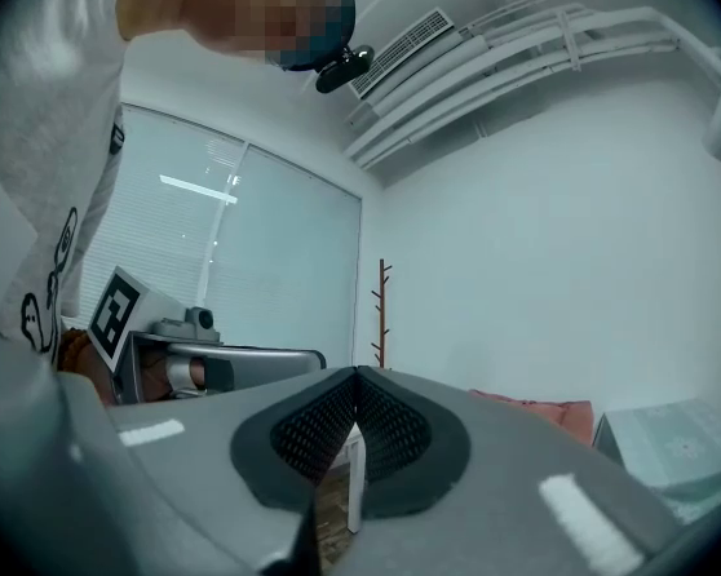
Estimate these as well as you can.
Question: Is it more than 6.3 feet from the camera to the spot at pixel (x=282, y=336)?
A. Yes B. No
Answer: B

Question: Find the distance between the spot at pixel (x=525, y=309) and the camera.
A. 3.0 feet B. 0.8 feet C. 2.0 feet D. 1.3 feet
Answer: A

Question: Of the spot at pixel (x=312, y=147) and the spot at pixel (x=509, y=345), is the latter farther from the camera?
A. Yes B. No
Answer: B

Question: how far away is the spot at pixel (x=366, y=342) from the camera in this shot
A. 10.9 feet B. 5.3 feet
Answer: B

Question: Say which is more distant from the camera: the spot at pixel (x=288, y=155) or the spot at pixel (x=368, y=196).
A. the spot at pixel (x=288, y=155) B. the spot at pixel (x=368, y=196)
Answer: B

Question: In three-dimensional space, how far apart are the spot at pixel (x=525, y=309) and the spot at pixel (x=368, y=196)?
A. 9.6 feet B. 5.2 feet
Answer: B

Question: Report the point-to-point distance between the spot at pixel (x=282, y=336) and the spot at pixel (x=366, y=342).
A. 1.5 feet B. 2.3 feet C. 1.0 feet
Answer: B

